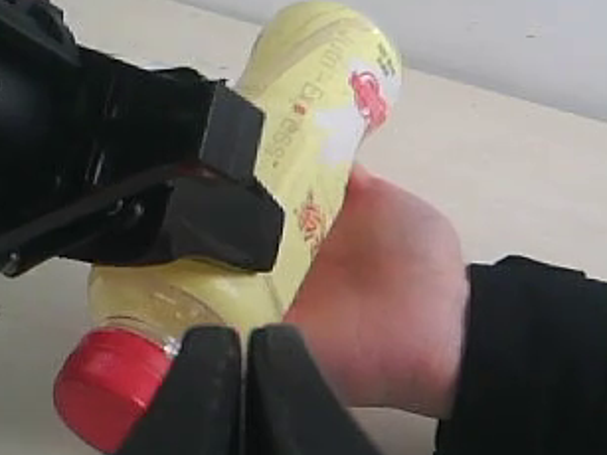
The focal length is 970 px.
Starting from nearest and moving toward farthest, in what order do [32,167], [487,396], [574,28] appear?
[32,167] < [487,396] < [574,28]

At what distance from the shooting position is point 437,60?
74.0 cm

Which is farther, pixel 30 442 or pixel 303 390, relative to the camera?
pixel 30 442

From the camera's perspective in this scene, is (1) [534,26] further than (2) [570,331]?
Yes

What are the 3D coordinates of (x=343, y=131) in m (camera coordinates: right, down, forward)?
(0.013, -0.032, 0.324)

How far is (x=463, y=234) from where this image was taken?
0.567m

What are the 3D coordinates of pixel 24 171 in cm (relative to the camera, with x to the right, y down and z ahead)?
(-7.3, -1.5, 25.1)

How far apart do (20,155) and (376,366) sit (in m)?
0.144

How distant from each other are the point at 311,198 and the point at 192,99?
0.079m

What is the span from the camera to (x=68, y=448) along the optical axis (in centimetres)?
40.8

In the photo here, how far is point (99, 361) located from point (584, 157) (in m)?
0.468

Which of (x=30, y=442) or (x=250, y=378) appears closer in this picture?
(x=250, y=378)

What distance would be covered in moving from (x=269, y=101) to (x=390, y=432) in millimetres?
187

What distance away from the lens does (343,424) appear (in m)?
0.094

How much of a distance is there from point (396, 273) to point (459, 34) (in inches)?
16.70

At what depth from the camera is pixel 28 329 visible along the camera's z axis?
0.460m

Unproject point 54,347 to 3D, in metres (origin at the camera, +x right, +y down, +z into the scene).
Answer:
(-0.115, 0.055, 0.453)

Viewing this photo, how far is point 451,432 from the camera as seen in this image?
1.105 feet

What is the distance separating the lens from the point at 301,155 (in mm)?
305

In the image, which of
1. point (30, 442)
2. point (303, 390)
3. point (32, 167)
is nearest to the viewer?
point (303, 390)

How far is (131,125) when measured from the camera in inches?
9.62

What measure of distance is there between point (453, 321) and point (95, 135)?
144 millimetres

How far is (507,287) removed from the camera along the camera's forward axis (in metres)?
0.342
